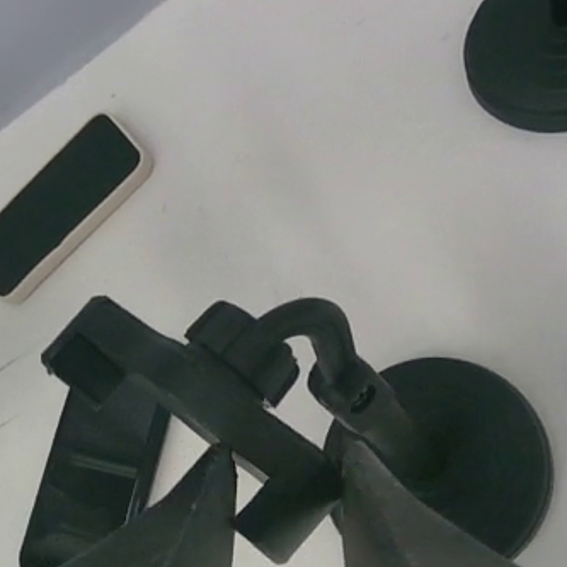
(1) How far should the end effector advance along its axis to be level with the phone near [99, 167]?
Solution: 33.6cm forward.
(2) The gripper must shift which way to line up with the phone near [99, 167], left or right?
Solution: Hmm, left.
